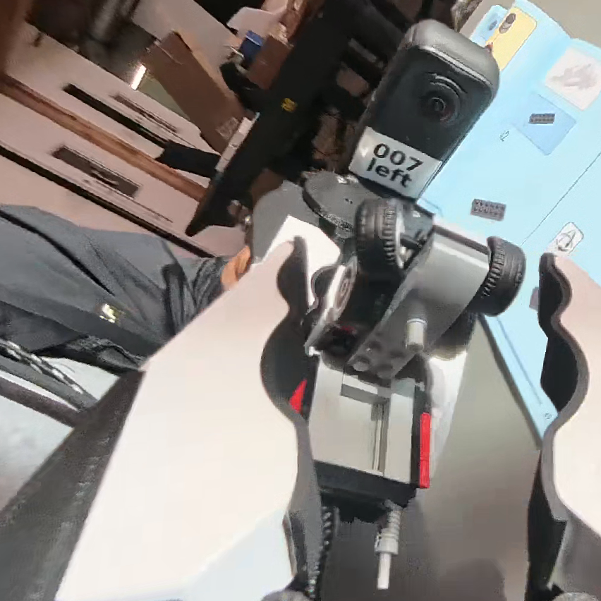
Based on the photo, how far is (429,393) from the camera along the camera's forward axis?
0.595ft

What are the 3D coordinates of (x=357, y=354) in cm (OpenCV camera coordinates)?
(1.8, 1.6, 16.7)

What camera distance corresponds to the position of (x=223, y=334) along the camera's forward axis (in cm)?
10.6

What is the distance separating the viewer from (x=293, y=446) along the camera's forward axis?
81mm

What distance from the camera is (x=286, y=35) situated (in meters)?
2.496

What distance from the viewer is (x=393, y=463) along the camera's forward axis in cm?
16.4

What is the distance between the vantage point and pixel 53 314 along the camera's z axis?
1.171 feet

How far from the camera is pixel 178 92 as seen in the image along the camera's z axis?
104.54 inches

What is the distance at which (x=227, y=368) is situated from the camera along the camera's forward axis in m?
0.098

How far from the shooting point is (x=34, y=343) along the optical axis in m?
0.332
